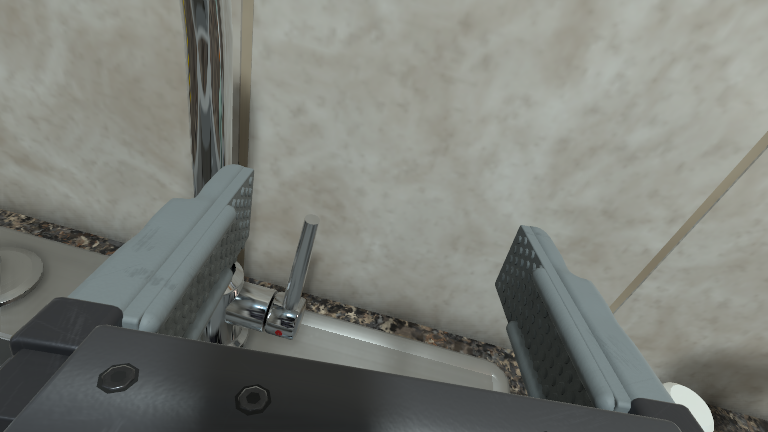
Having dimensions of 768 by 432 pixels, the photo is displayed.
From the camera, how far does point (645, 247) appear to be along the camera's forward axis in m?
0.331

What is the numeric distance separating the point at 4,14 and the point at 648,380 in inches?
16.56

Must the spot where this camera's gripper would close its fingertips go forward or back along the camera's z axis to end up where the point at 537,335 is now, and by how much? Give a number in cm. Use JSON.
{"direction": "back", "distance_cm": 3.0}

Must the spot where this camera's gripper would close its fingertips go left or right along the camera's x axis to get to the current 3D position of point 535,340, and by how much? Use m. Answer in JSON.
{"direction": "right", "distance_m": 0.045}

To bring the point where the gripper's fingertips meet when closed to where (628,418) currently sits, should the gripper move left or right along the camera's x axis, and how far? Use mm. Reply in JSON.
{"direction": "right", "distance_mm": 41}

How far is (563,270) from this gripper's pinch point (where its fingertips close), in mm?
62

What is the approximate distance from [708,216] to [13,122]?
554 millimetres

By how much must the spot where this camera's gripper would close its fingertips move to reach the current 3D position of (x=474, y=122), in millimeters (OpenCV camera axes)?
(63, -70, 137)

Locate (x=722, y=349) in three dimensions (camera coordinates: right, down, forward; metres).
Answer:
(0.311, 0.123, 0.385)

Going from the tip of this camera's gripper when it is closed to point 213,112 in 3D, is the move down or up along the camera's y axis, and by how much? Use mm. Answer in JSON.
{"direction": "up", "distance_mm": 60}

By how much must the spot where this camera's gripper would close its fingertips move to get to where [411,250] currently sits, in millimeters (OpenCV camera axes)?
(25, 25, 216)

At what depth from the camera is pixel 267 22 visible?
0.270 metres

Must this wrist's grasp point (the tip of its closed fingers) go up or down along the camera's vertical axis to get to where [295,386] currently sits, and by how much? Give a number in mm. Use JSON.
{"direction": "down", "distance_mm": 19}

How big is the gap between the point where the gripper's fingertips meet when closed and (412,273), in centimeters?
23.9

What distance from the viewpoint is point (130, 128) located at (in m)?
0.336

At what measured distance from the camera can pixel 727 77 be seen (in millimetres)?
250

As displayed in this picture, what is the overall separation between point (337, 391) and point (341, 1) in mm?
251

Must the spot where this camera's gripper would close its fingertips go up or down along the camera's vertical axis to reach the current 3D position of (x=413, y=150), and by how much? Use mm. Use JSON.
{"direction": "up", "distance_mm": 54}

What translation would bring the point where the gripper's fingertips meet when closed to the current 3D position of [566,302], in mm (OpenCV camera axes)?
(50, 18, -40)

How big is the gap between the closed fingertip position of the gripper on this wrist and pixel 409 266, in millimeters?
232
